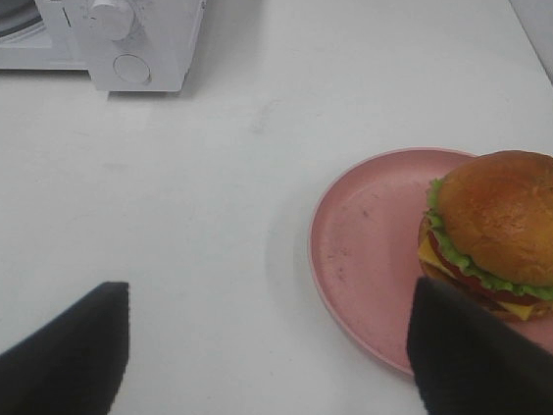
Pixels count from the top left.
If you measured from the camera, how much farther would the spot at (501,14) be than the spot at (282,210) in inches? Leave out the unit. -> 7.2
The spot at (282,210) from the spot at (517,396), distance in inches? Leave out the unit. -> 14.2
how far away is the table at (201,217) from the camera in this shot
[inches] Leave out the unit. -> 17.0
